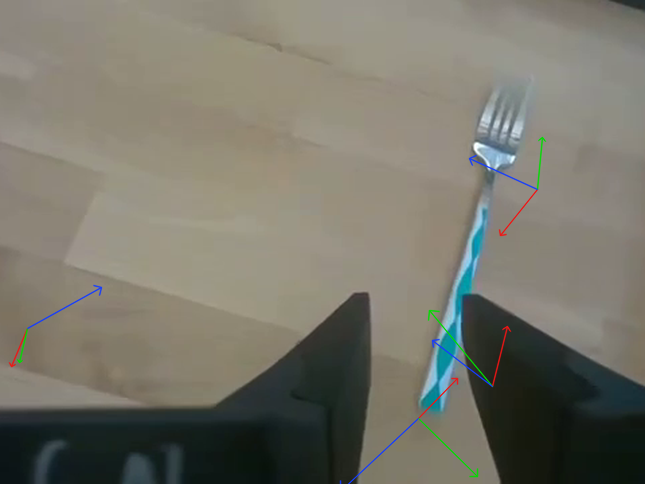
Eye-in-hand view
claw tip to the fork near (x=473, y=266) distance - 0.121 m
